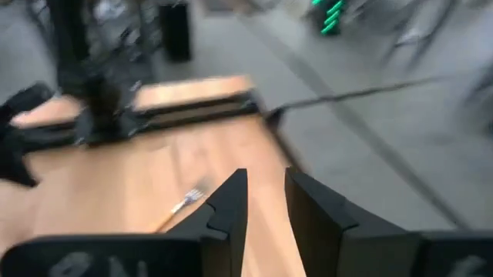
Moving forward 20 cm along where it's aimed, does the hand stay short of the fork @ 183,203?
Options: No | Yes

Yes

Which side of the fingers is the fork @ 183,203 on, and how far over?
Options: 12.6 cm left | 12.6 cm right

12.6 cm left

